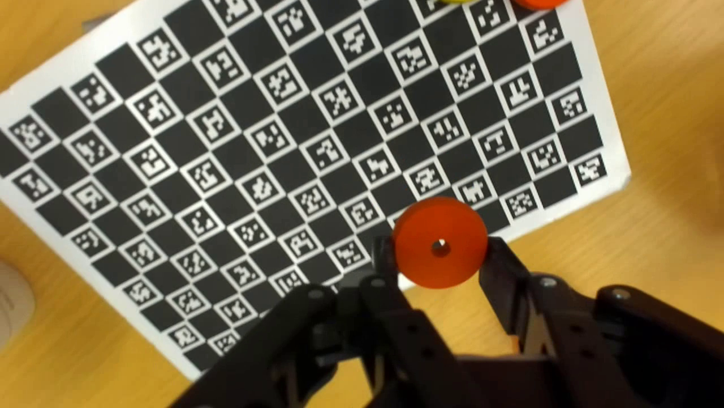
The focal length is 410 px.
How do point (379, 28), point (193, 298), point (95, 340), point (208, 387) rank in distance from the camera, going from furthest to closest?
point (95, 340) → point (193, 298) → point (379, 28) → point (208, 387)

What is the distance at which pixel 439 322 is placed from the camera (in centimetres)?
27.2

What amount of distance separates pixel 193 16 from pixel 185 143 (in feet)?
0.20

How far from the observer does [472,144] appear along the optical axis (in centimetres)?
21.6

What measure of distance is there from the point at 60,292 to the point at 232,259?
12.0 cm

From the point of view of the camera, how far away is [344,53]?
19.5 cm

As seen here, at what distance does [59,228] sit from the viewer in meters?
0.23

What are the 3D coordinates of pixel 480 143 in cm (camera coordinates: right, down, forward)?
(6.1, -3.3, 21.7)

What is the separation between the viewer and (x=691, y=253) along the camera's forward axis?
10.07 inches

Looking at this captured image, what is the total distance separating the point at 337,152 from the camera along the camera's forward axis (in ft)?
0.71

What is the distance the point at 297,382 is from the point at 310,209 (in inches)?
5.10

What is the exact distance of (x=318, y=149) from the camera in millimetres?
214

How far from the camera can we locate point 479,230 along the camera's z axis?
15.8cm

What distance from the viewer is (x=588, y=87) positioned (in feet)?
0.68

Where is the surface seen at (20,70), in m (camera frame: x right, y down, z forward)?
(-0.174, -0.069, 0.211)

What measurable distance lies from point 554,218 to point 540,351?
153 millimetres

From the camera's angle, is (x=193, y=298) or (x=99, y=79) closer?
(x=99, y=79)

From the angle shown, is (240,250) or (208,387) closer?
(208,387)

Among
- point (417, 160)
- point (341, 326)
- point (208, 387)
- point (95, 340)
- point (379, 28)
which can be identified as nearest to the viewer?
point (208, 387)

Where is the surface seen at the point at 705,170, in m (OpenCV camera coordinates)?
(0.194, -0.021, 0.236)

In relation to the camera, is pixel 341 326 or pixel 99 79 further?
pixel 99 79

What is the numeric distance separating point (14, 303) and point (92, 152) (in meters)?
0.12

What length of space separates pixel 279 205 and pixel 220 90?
6.6cm
